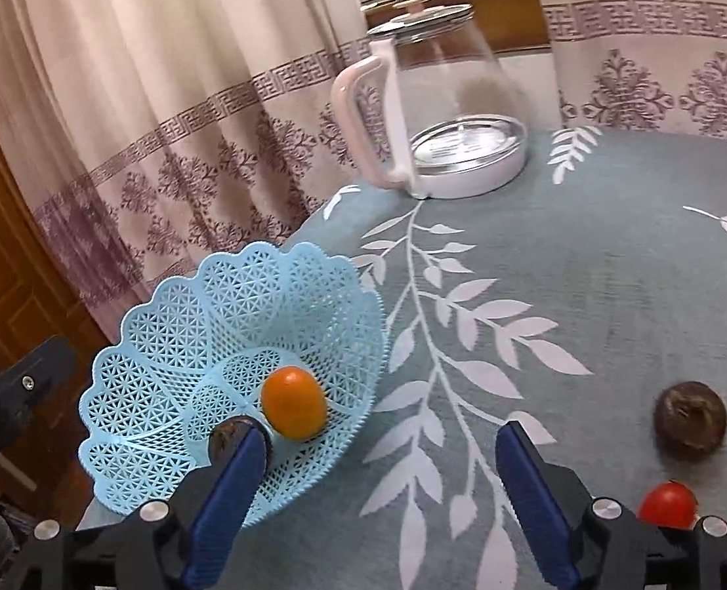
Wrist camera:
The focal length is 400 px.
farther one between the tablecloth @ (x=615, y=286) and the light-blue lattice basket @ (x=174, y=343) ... The light-blue lattice basket
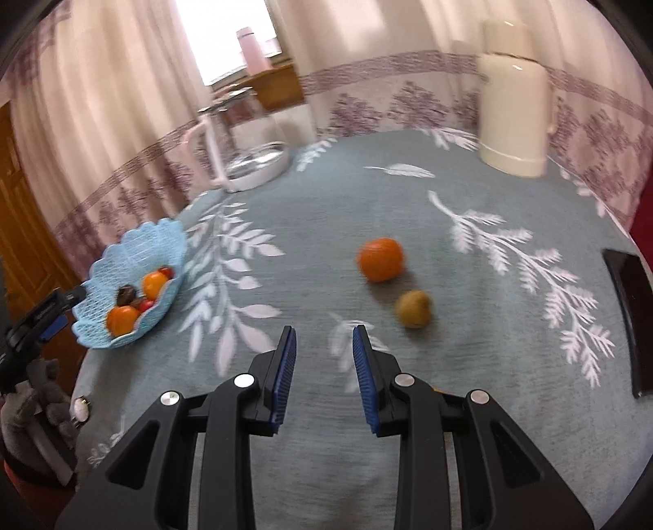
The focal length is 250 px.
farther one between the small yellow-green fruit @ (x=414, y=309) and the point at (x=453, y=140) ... The point at (x=453, y=140)
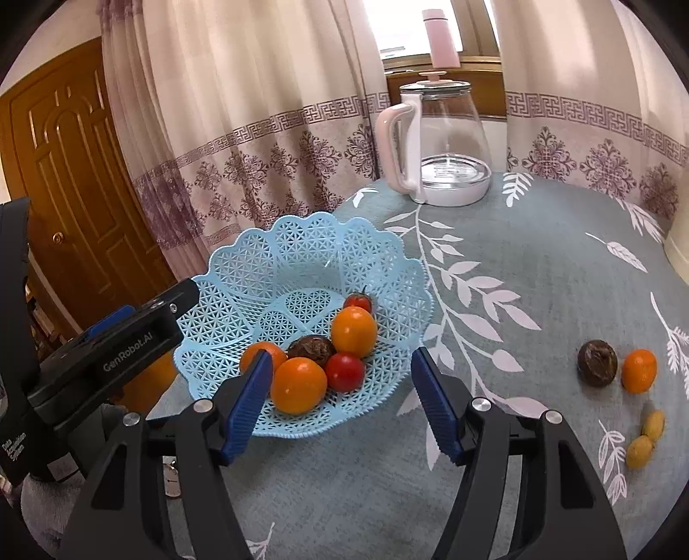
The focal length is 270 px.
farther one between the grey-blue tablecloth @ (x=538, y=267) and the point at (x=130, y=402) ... The point at (x=130, y=402)
